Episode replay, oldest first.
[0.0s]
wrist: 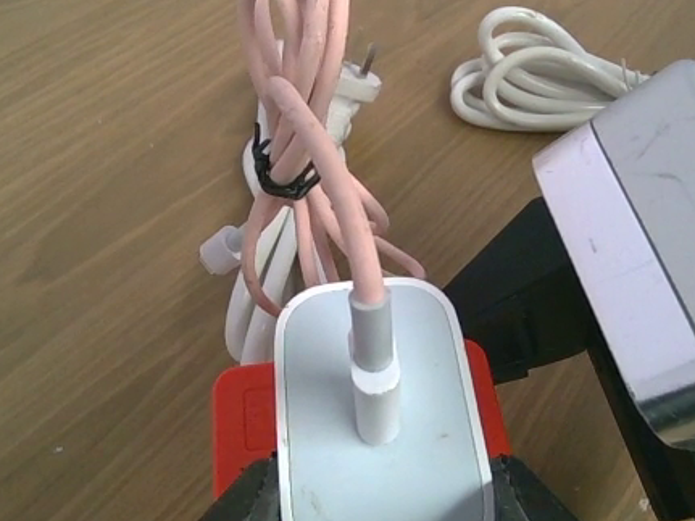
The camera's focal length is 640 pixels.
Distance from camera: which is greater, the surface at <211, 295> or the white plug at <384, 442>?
Ranking the surface at <211, 295> and the white plug at <384, 442> by depth, the farther comes out as the surface at <211, 295>.

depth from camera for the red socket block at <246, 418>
The distance between the camera and the red socket block at <246, 418> comes out to 12.7 centimeters.

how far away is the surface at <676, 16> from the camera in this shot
Looking through the camera, the surface at <676, 16> is about 37.5 centimeters away.

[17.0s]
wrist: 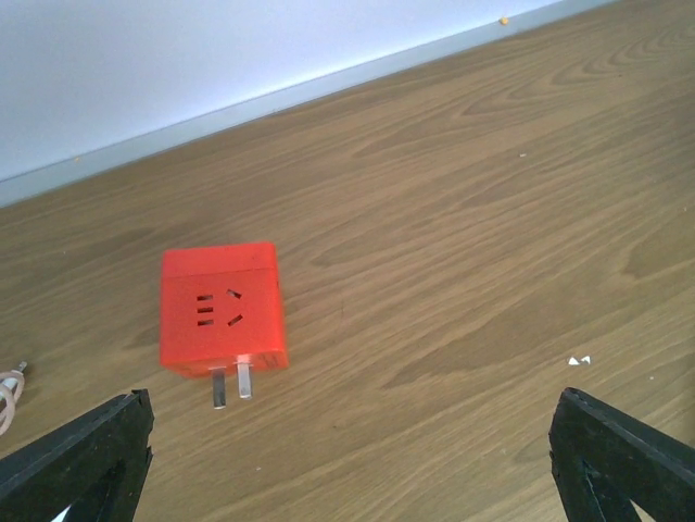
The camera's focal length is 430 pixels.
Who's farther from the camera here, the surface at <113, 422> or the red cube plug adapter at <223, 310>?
Ranking the surface at <113, 422> and the red cube plug adapter at <223, 310> by depth, the farther comes out as the red cube plug adapter at <223, 310>.

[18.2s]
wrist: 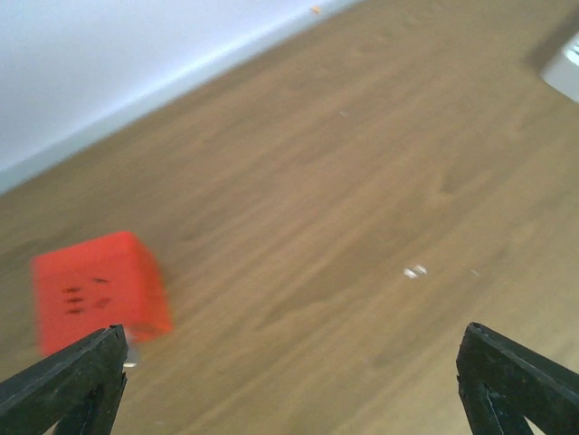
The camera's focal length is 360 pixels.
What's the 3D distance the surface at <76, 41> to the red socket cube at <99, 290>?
In the real scene, the surface at <76, 41> and the red socket cube at <99, 290> are separated by 18.6 centimeters, point to point.

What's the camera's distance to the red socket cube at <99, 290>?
The depth of the red socket cube at <99, 290> is 20.3 centimeters.

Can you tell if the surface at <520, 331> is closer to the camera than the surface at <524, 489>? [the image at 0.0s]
No.

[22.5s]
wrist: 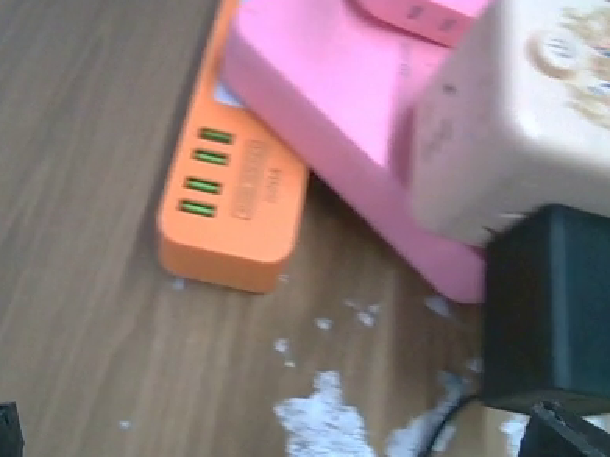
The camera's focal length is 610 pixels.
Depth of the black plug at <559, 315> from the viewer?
As far as I can tell, the black plug at <559, 315> is 15.0 centimeters from the camera.

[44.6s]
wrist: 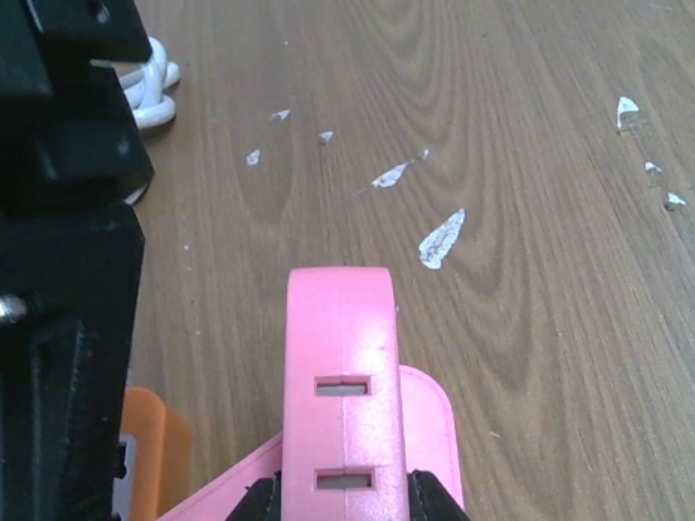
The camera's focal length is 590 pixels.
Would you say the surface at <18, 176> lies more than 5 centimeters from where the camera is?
Yes.

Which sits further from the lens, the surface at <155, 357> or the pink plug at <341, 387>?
Depth comparison of the pink plug at <341, 387> and the surface at <155, 357>: the farther is the surface at <155, 357>.

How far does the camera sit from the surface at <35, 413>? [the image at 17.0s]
The camera sees the surface at <35, 413> at a depth of 24.0 centimeters.

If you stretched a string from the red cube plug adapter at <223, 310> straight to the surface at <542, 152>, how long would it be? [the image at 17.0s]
The real-world distance between the red cube plug adapter at <223, 310> and the surface at <542, 152> is approximately 27.5 centimeters.

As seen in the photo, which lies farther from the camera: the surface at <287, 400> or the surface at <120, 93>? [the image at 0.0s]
When the surface at <287, 400> and the surface at <120, 93> are compared by camera distance, the farther is the surface at <120, 93>.

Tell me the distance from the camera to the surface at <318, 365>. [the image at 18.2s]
From the lens, the surface at <318, 365> is about 24.9 centimeters away.

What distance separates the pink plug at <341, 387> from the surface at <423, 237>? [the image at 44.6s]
The pink plug at <341, 387> and the surface at <423, 237> sit about 12.0 centimeters from each other.

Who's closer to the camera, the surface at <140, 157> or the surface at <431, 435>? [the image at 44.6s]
Comparing how far the surface at <140, 157> and the surface at <431, 435> are from the camera, the nearer is the surface at <140, 157>.

